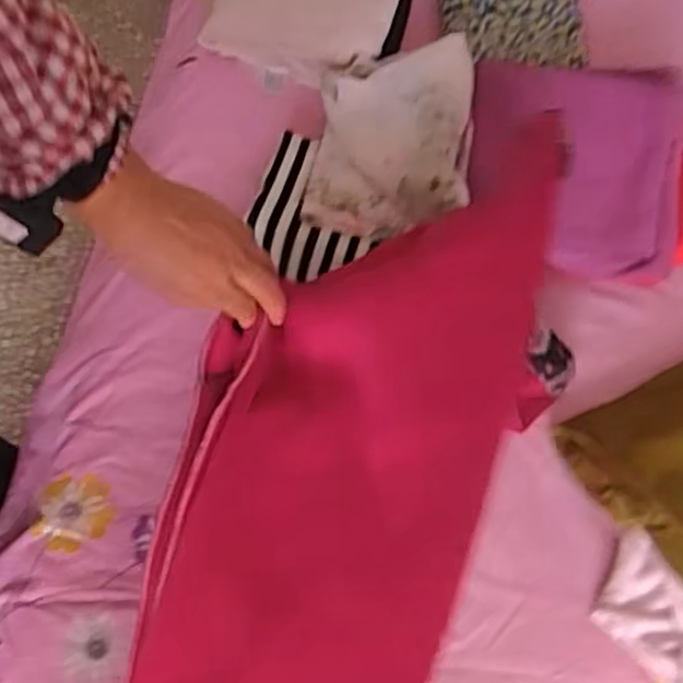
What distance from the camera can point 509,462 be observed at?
2.430 ft

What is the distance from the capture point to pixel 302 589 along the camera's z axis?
21.35 inches

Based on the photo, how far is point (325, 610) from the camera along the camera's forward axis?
0.537 meters

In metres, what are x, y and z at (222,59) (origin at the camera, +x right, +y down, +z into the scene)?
(-0.130, -0.307, 0.850)

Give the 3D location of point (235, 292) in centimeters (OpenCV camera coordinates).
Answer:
(-7.5, -3.6, 56.1)

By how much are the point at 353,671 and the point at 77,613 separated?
0.263 m

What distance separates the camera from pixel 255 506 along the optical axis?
0.562 m

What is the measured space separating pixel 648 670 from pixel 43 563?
50.2cm

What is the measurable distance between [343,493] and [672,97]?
511 millimetres

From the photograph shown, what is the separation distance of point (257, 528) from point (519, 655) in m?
0.274

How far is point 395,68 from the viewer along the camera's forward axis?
0.796m

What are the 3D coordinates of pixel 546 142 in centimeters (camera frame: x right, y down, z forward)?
(16.0, -15.7, 62.6)

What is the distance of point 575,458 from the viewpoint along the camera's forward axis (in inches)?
28.92

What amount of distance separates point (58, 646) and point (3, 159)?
0.415 meters

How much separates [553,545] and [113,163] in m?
0.489

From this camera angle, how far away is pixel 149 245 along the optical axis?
0.518 meters

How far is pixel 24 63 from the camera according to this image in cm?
37.2

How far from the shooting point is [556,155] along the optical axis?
62.6 centimetres
